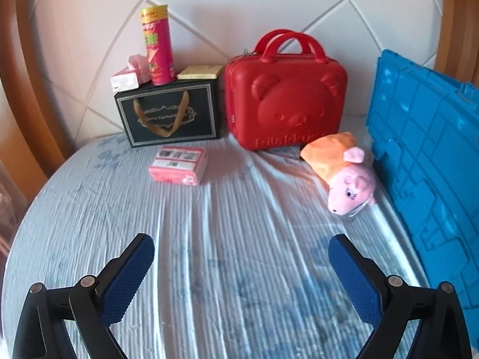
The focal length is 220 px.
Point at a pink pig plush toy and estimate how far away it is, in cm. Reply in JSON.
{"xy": [345, 174], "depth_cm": 37.4}
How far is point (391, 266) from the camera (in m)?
0.29
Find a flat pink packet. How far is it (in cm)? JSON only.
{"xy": [179, 165], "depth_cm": 43.8}
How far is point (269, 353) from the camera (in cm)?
21.7
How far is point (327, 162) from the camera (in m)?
0.41
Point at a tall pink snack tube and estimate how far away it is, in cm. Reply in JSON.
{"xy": [157, 45], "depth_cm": 40.4}
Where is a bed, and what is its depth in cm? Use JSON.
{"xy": [229, 266], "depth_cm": 32.5}
